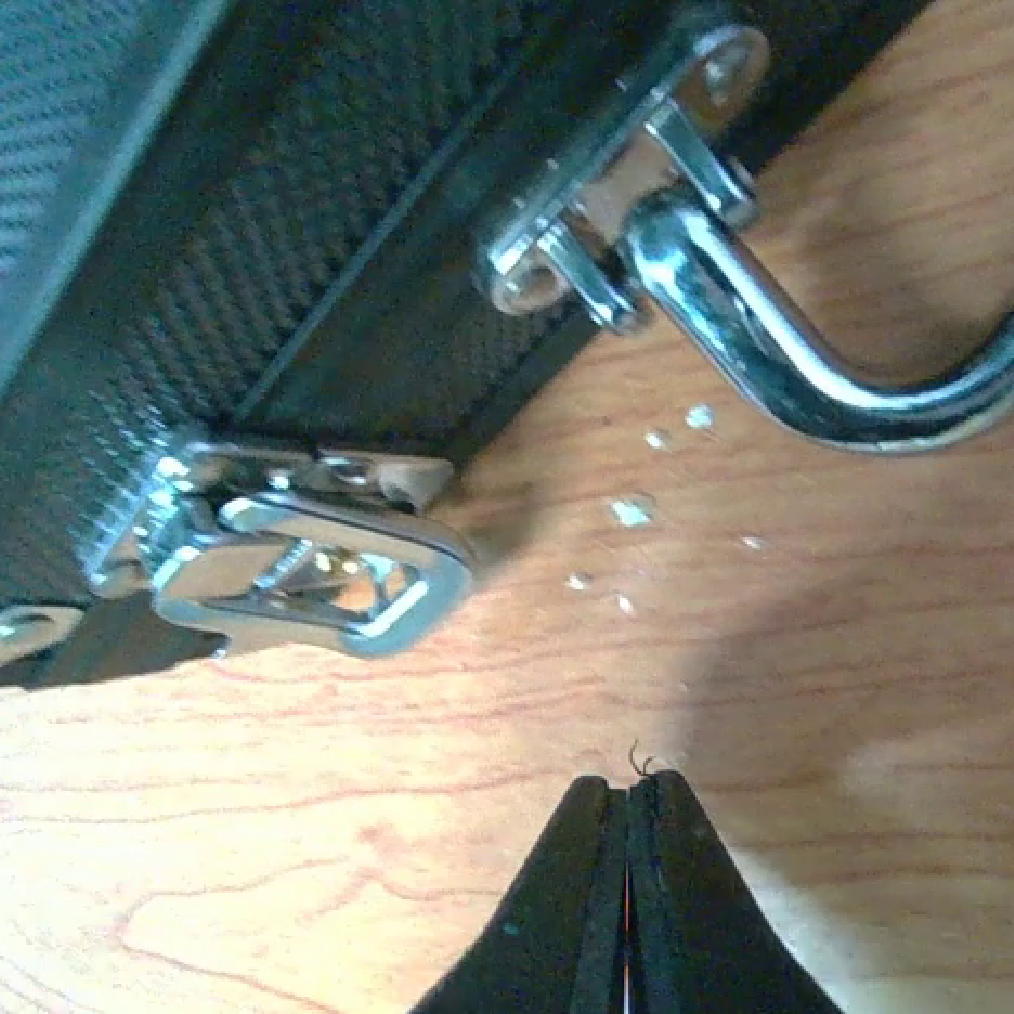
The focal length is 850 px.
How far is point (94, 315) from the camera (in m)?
0.07
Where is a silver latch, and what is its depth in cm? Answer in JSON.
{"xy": [261, 542], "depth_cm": 9.1}
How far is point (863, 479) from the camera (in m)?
0.09
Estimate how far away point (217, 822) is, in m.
0.16
